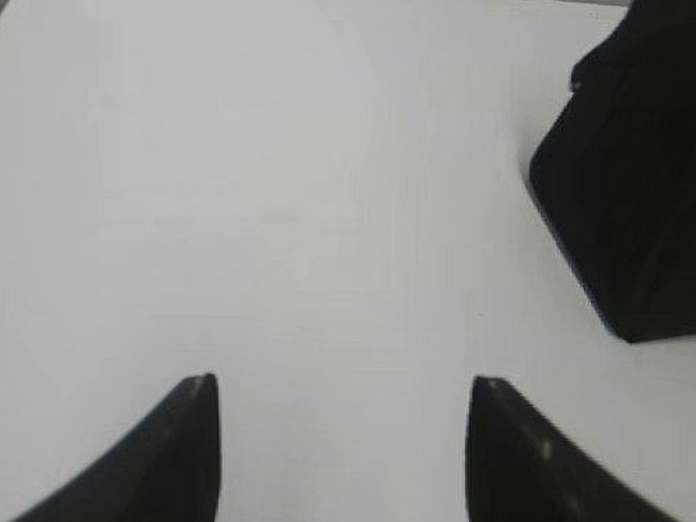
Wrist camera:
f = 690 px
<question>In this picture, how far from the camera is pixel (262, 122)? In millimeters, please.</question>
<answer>approx. 582 mm</answer>
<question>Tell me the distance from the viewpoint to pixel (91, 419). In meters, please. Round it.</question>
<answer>approx. 0.39 m</answer>
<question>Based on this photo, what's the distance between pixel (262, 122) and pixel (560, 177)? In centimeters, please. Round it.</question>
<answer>approx. 25 cm</answer>
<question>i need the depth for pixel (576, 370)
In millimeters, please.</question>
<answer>approx. 449 mm</answer>
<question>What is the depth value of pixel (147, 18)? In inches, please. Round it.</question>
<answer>approx. 26 in</answer>
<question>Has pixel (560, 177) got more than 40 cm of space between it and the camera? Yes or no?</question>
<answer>yes</answer>
